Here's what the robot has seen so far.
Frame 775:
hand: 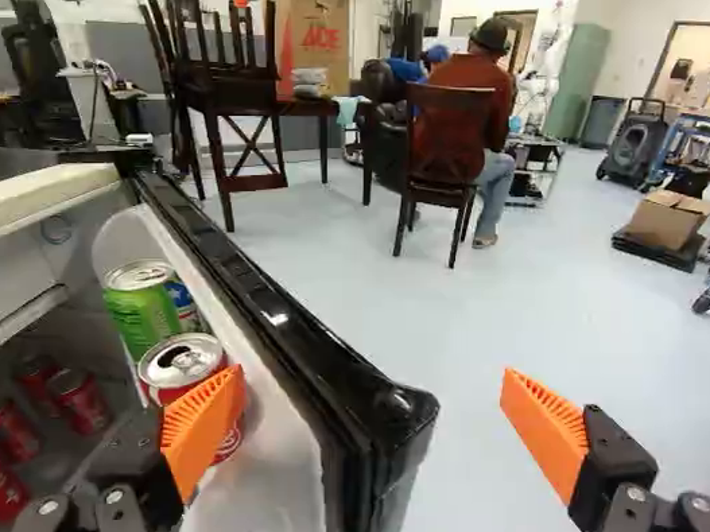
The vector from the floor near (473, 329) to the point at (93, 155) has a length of 1.4 metres.
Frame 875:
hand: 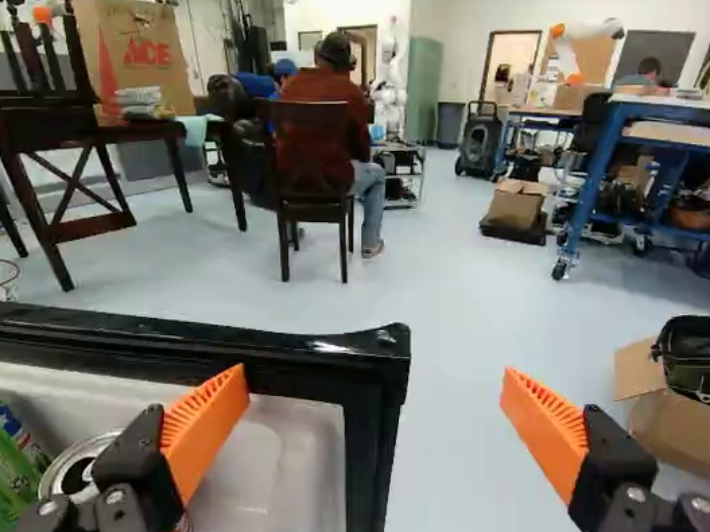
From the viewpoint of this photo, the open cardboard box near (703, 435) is 0.8 metres away.
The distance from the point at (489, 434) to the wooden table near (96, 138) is 2.2 metres.
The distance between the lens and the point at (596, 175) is 1.7 metres.
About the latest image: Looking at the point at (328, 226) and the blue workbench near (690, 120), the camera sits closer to the blue workbench near (690, 120).
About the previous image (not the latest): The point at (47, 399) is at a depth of 0.5 metres.
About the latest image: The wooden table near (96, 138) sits 1.8 metres from the camera.
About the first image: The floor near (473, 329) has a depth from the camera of 1.4 metres.
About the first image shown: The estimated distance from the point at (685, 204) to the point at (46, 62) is 4.1 metres.
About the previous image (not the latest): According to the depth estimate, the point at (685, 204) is 2.2 metres from the camera.
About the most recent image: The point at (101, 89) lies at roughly 2.0 metres from the camera.
